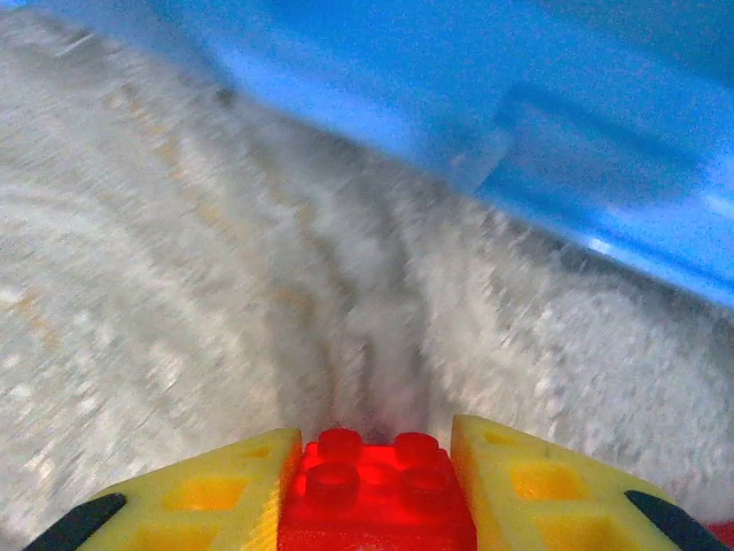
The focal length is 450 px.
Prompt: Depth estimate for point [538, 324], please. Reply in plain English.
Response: Somewhere near 10.5 cm.

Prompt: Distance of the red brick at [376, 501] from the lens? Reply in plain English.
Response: Looks like 7.2 cm.

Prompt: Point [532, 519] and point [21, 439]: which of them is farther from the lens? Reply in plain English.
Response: That would be point [21, 439].

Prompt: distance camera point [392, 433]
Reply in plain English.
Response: 10.6 cm.

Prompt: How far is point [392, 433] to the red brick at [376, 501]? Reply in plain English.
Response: Best guess: 3.5 cm.

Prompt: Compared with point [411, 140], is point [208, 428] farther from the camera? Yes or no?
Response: yes

